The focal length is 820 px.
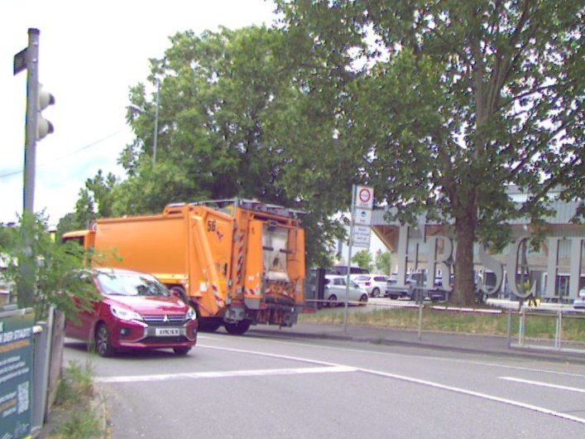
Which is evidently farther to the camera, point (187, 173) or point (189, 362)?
point (187, 173)

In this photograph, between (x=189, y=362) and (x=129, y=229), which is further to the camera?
(x=129, y=229)

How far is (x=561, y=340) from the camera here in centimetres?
1900

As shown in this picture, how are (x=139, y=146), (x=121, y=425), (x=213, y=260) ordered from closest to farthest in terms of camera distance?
(x=121, y=425), (x=213, y=260), (x=139, y=146)

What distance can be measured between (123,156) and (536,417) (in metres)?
34.5

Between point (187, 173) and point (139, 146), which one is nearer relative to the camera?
point (187, 173)

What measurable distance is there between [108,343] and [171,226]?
31.8 feet

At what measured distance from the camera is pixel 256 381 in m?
10.7

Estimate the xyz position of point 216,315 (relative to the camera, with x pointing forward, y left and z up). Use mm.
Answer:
(23209, 2193, -2629)

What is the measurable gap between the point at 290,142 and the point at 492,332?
28.4 ft

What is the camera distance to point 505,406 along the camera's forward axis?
9256 mm

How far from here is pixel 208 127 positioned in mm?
36650

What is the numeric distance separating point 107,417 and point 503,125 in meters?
20.8

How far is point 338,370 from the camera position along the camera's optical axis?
1220 cm

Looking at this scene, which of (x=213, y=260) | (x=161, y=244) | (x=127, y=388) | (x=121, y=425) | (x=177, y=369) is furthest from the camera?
(x=161, y=244)

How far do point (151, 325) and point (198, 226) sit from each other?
8.88 metres

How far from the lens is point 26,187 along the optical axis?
785 cm

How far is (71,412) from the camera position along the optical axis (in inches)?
264

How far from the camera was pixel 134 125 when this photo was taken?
140 ft

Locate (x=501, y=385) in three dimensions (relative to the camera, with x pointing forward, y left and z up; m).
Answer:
(11.01, -2.81, -2.15)

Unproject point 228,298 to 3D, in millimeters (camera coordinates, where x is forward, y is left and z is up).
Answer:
(20778, 1625, -1942)

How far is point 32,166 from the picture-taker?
7.86m

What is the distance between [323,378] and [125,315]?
3881 mm
